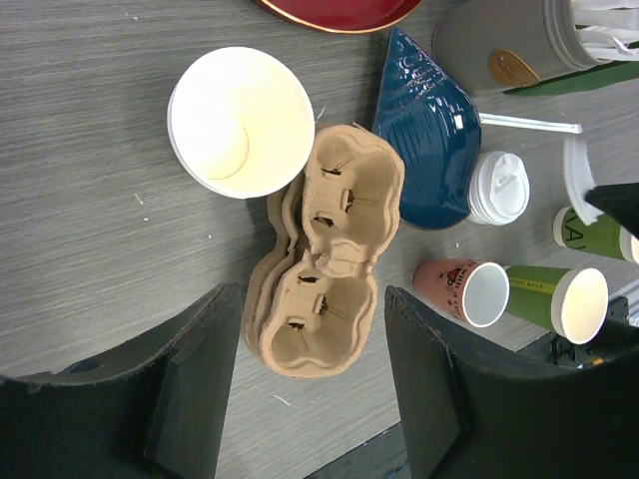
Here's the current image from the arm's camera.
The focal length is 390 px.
[request] is it lined up with the red plate at x=364, y=19 within 42mm or not
True or false?
[reply] false
[request] fingertips to the grey utensil holder at x=495, y=45 under 200mm? True or false?
[reply] false
[request] side-to-side offset of the blue dish at x=426, y=117 from fingertips
In mm, please.
[reply] right: 121
[request] What's the remaining forward stroke to the red plate at x=364, y=19? In mm, please. Just the number.
[reply] 345
[request] How far forward of the tool tip is the blue dish at x=426, y=117, along the tool axis? In mm, please. Just the number.
[reply] 293
